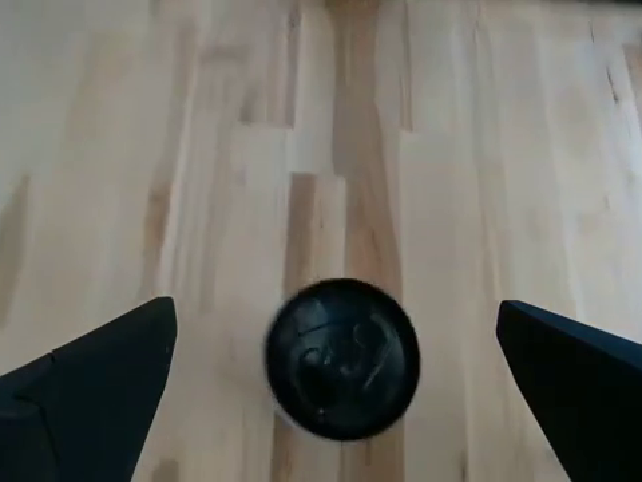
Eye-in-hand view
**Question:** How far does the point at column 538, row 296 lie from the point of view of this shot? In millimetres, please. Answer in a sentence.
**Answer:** The point at column 538, row 296 is at a depth of 335 mm.

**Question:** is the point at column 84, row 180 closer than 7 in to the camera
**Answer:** Nope.

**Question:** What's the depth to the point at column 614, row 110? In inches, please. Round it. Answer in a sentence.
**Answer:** From where the picture was taken, the point at column 614, row 110 is about 16 in away.

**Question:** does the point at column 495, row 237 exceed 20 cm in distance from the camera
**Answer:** Yep.

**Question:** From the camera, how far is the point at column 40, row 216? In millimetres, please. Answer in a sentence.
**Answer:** The point at column 40, row 216 appears at a camera distance of 304 mm.

